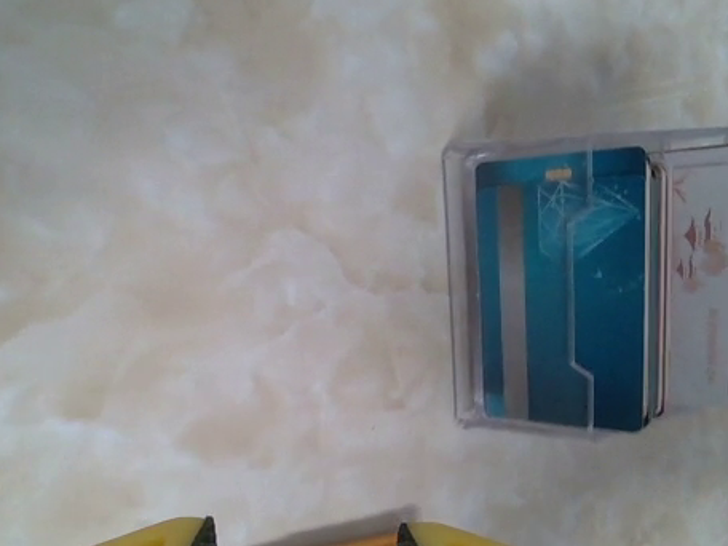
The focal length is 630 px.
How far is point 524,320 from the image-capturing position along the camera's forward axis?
22.8 centimetres

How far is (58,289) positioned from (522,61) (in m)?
0.193

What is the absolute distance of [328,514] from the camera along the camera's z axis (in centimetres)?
20.8

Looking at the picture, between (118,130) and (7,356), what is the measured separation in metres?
0.064

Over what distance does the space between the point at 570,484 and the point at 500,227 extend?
14.2 centimetres

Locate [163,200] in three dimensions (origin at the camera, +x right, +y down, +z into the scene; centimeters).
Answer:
(-5.4, -2.0, 16.8)

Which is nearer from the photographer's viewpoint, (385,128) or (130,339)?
(130,339)

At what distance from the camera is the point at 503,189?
0.742 feet

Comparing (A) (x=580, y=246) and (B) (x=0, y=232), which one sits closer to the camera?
(B) (x=0, y=232)

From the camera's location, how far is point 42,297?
14.9 cm

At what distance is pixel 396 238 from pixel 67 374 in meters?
0.116

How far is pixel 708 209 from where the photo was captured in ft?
0.751

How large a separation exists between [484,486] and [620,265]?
0.106 m

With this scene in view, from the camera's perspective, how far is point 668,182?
21.9 cm

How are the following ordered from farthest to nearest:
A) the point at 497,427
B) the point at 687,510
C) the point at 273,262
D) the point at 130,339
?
the point at 687,510 > the point at 497,427 > the point at 273,262 > the point at 130,339

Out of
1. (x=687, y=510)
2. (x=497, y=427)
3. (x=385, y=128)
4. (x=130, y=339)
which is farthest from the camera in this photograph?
(x=687, y=510)

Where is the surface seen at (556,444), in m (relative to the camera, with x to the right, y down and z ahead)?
(0.086, 0.078, 0.287)

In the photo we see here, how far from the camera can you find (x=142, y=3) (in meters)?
0.162

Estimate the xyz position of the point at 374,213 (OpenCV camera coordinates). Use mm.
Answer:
(3, -20, 214)

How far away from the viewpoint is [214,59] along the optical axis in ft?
0.576

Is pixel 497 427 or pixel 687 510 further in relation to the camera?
pixel 687 510

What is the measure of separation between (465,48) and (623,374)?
4.99 inches

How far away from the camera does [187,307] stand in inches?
6.82
